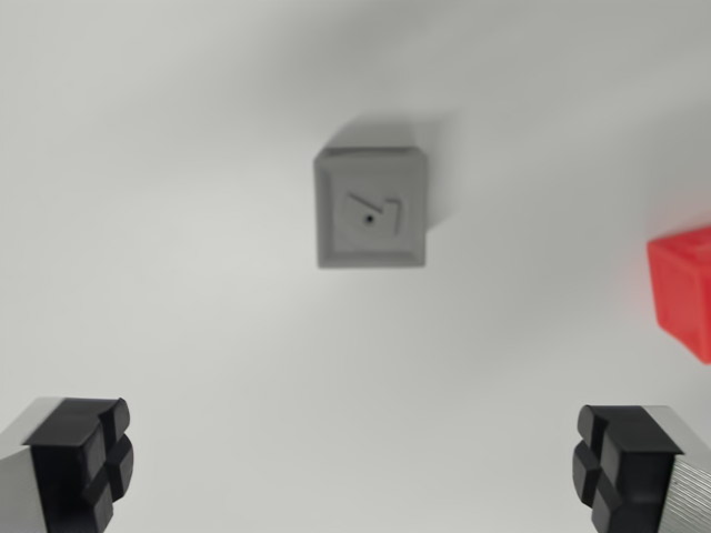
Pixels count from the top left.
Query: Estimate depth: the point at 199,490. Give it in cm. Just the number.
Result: 38.5
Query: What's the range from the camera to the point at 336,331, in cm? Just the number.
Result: 34.8
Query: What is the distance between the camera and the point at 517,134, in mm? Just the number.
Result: 310
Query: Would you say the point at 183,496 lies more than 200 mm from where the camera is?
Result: yes
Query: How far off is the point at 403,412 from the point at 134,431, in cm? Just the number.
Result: 17.7
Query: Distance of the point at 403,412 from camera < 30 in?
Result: yes
